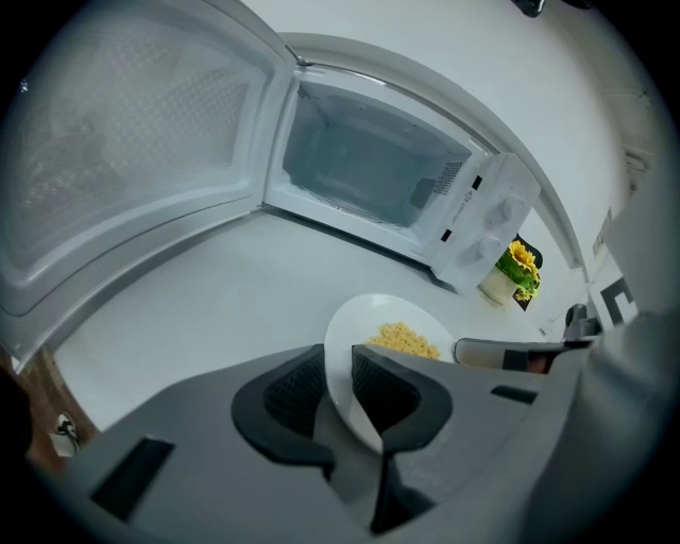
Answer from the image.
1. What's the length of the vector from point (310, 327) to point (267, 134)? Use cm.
Close to 25.9 cm.
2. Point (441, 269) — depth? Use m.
I'd say 0.256 m.
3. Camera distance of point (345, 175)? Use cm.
About 44.9 cm from the camera.
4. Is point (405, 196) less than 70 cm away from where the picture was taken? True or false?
True.
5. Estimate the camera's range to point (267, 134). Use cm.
It's 17.6 cm away.
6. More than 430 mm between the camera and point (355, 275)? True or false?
False.
